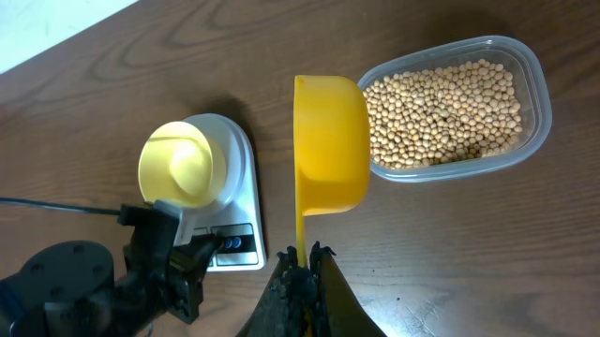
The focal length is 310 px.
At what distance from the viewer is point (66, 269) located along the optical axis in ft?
0.732

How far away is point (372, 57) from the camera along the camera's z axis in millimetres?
373

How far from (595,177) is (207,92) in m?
0.473

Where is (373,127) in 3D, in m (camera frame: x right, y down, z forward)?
(0.075, -0.039, 0.300)

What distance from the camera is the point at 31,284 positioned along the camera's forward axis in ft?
0.685

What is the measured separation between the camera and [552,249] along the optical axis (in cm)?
29.1

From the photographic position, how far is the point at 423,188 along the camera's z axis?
0.339 metres

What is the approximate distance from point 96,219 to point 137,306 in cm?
33.5

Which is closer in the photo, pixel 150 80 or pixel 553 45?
pixel 553 45

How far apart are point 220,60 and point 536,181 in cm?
42.8

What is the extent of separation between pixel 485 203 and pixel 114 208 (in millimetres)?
554

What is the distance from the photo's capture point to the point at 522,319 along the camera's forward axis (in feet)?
0.970

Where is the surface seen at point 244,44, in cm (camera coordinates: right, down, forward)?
(-7.8, -18.0, 44.7)

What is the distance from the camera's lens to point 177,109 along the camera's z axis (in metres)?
0.487

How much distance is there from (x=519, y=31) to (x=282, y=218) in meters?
0.341

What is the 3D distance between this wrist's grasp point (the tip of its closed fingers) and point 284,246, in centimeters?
31.2

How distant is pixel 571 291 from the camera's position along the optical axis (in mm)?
283

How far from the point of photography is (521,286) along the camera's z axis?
29.8 centimetres

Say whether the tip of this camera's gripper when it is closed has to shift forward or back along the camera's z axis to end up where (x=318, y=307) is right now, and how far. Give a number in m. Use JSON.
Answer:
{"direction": "back", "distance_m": 0.027}

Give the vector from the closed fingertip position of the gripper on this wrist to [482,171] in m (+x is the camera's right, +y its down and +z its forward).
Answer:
(0.160, -0.031, 0.166)

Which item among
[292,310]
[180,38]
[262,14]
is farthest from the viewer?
[180,38]

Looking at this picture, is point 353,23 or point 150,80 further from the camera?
point 150,80

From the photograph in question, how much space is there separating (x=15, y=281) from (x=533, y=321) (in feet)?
1.435

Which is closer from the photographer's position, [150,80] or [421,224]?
[421,224]

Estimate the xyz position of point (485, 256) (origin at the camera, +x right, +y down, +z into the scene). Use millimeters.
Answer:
(194, 93, 312)

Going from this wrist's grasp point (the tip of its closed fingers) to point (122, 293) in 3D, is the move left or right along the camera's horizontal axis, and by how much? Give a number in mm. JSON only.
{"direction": "left", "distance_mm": 162}

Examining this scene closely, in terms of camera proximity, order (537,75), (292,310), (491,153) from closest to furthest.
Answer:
1. (292,310)
2. (537,75)
3. (491,153)
